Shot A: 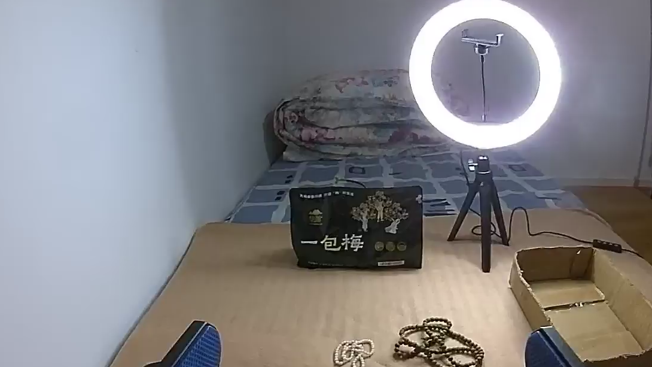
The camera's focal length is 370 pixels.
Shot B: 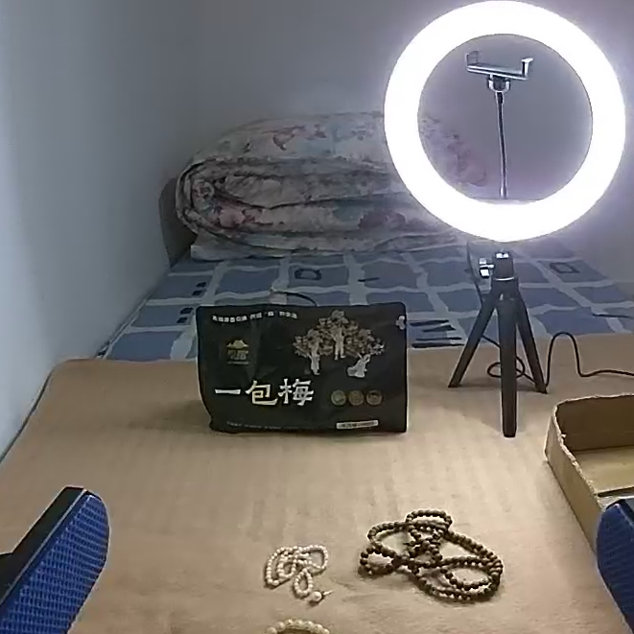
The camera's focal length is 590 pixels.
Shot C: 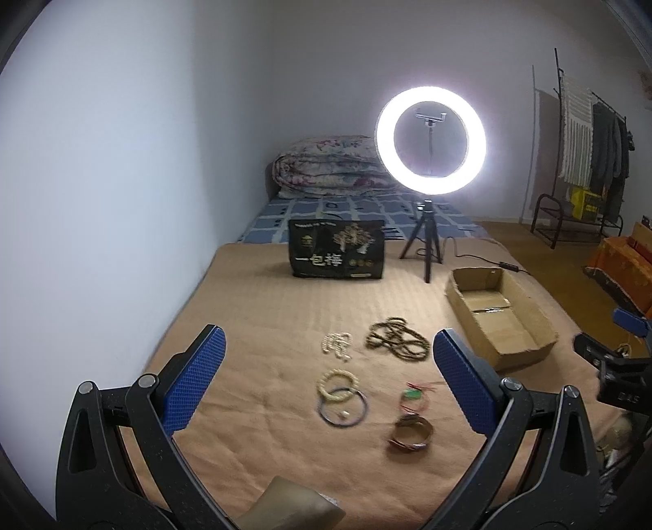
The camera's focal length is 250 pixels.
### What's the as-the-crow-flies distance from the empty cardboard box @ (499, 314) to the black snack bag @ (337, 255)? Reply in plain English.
That's roughly 413 mm.

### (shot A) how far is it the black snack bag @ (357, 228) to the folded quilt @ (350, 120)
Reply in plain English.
Roughly 804 mm in a straight line.

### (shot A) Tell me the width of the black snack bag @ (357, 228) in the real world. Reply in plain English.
Around 149 mm across.

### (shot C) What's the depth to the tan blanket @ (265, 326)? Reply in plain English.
I'd estimate 479 mm.

